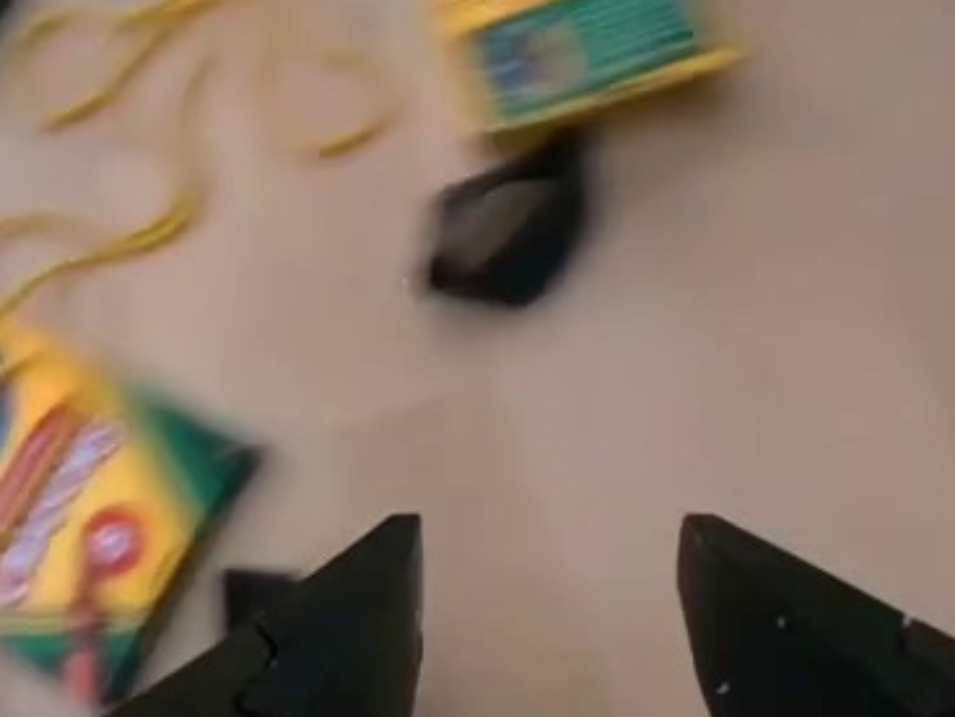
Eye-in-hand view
Only counting the approach direction, the yellow-green crayon box @ (574, 24) is forward of the fingertip plane by 0.156 m.
Aligning the TCP with the yellow-green crayon box @ (574, 24) requires a shift to the right.
